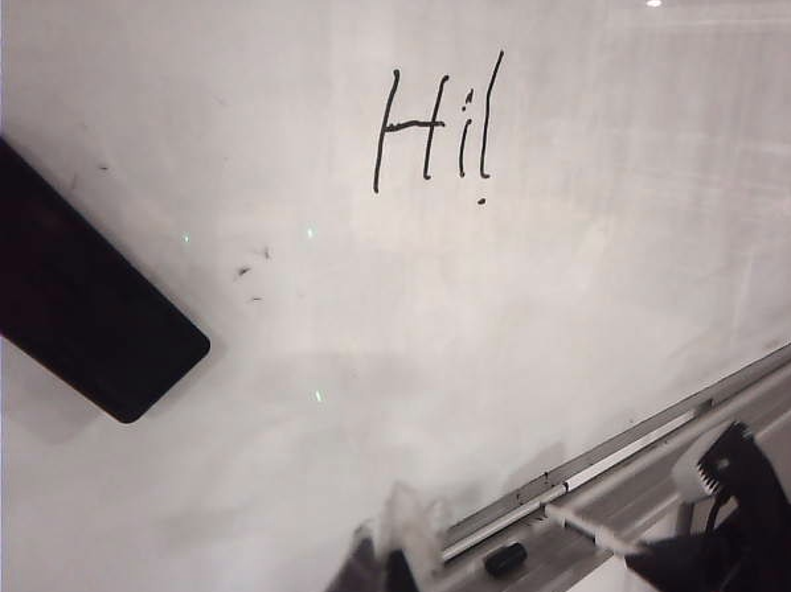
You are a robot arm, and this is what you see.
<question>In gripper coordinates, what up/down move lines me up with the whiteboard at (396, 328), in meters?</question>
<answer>0.103 meters down.</answer>
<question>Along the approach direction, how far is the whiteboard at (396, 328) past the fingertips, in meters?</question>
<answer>0.250 meters forward.</answer>
